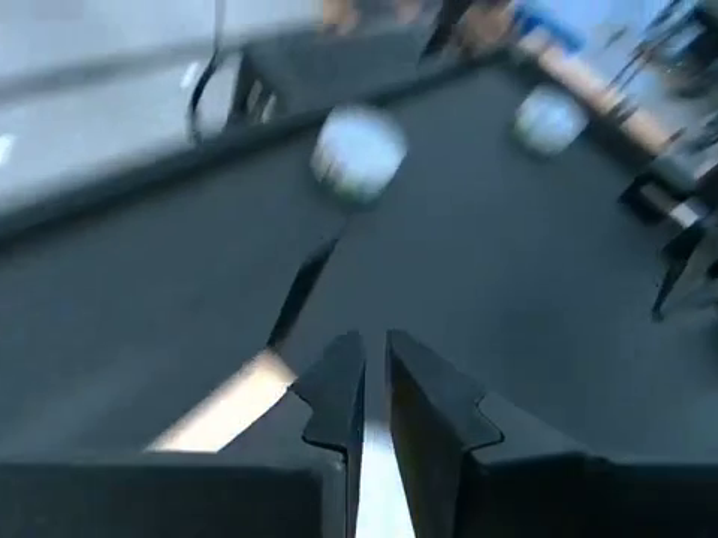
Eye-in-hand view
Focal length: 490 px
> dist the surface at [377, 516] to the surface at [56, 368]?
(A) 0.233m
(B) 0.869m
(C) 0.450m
(A) 0.233m
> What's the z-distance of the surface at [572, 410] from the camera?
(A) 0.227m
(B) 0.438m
(B) 0.438m
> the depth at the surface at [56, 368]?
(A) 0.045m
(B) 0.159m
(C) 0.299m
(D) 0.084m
(C) 0.299m
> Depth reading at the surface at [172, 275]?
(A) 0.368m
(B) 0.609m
(A) 0.368m
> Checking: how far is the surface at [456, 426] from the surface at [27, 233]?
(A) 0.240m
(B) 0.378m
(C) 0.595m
(B) 0.378m
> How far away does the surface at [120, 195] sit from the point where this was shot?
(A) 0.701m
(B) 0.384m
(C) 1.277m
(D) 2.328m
(B) 0.384m
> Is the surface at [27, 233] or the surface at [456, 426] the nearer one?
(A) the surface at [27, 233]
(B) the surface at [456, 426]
(B) the surface at [456, 426]
